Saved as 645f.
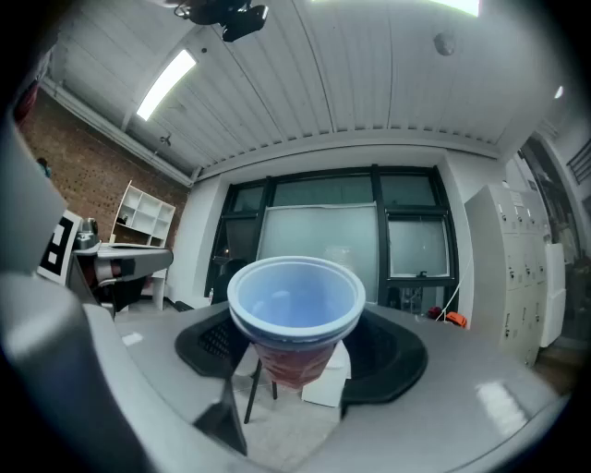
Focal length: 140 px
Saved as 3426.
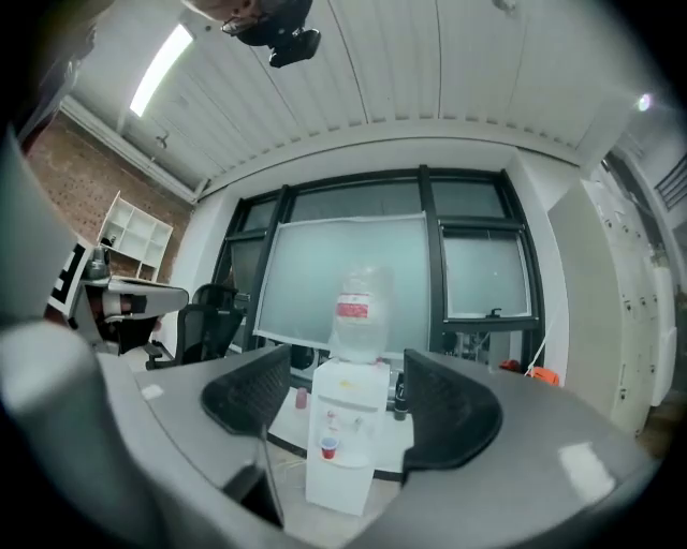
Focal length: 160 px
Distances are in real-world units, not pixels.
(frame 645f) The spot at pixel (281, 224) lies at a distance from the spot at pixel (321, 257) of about 2.5 feet.
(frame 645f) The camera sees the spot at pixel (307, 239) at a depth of 5.9 feet.
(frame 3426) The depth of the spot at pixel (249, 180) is 6.0 feet.
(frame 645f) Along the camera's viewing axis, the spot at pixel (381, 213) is 4.9 feet out.
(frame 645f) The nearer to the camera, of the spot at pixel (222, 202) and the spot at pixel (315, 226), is the spot at pixel (315, 226).
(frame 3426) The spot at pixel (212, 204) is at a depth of 6.6 feet.
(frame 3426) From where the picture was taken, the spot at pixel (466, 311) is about 3.4 feet away.
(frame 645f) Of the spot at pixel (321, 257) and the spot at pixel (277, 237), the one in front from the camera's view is the spot at pixel (321, 257).
